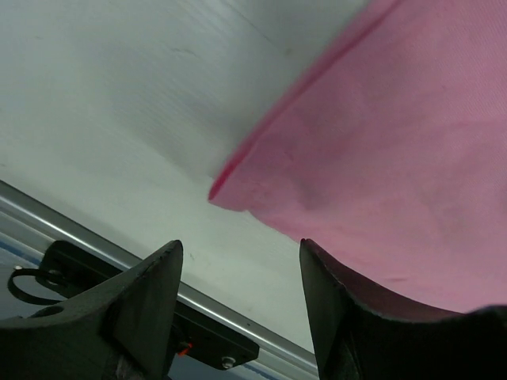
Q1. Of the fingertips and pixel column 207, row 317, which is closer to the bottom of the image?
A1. pixel column 207, row 317

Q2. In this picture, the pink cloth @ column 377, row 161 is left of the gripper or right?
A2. right

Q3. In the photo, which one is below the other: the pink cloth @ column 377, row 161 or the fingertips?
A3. the fingertips

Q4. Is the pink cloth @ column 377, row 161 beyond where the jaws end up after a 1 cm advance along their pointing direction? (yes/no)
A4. yes

